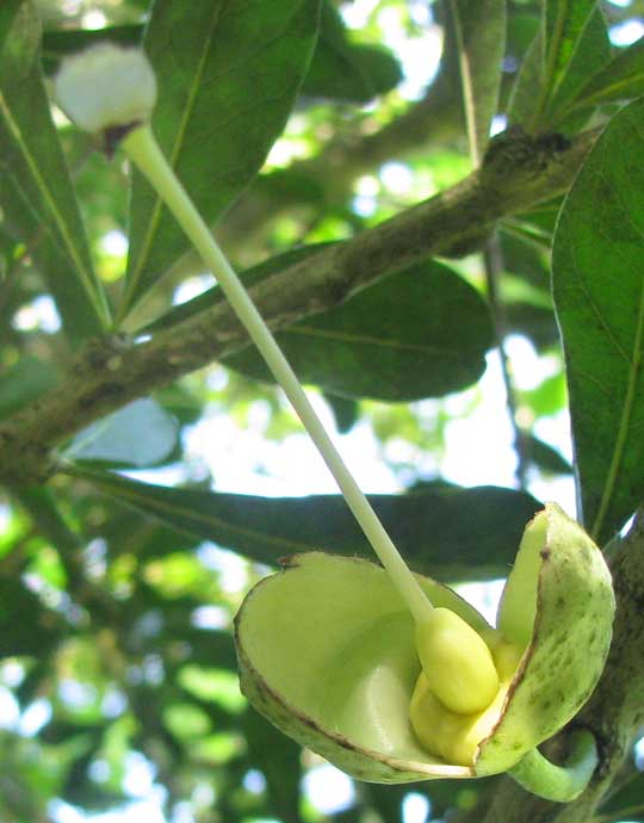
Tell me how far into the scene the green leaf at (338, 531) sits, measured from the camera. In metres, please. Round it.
0.20 metres
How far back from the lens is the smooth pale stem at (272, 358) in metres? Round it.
0.15 metres
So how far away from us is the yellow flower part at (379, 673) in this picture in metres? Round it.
0.16 metres
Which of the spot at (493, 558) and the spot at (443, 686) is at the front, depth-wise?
the spot at (443, 686)
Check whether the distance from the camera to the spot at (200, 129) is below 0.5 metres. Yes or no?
yes
